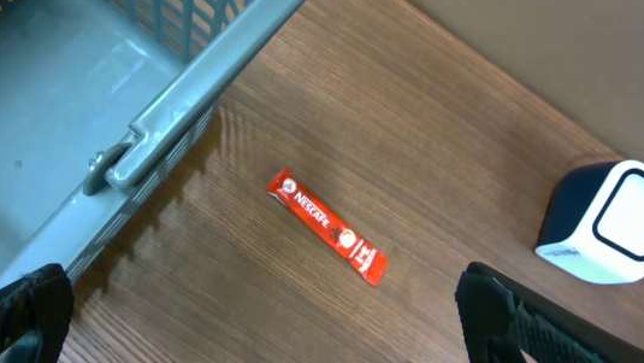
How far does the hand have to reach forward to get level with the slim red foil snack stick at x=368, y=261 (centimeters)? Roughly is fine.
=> 25cm.
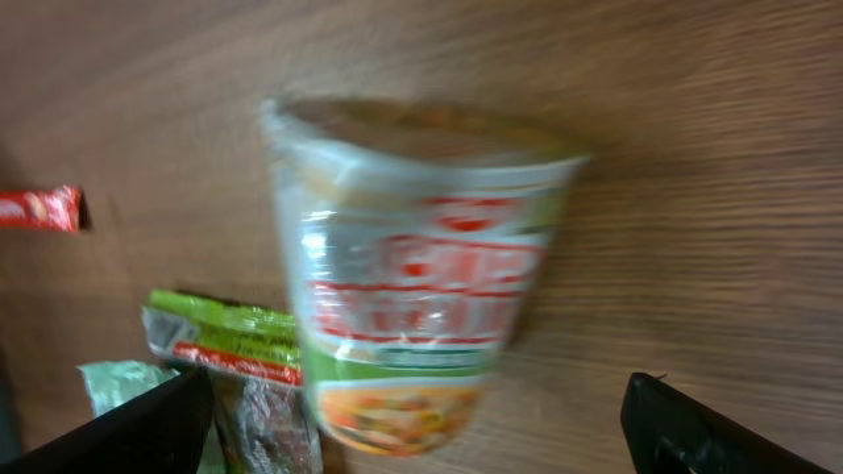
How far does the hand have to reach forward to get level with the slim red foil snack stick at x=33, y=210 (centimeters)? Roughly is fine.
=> 24cm.
